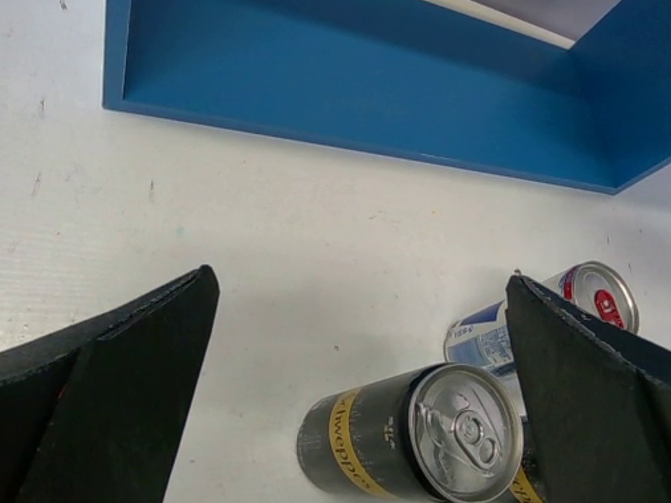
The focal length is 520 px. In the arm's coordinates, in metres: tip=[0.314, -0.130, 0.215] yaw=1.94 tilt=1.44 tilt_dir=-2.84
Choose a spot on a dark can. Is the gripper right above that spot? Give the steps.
Dark can: at (432, 434)
Where the gripper would land: (211, 406)
Gap right in the picture ≈ 0.062 m
Gap up in the picture ≈ -0.028 m
Picture right, in the arm's axes = (cos(yaw), sin(yaw)) = (cos(1.94), sin(1.94)) = (-0.361, 0.933)
Picture up, in the arm's axes = (-sin(yaw), cos(yaw)) = (-0.933, -0.361)
Move = gap right × picture right + gap up × picture up = 0.062 × (-0.361, 0.933) + (-0.028) × (-0.933, -0.361) = (0.004, 0.068) m
Target = tip + move = (0.314, -0.130) + (0.004, 0.068) = (0.318, -0.062) m
Length of the move = √(0.004² + 0.068²) = 0.068 m
Lined up (within 0.02 m)? 0.068 ≥ 0.02, so no
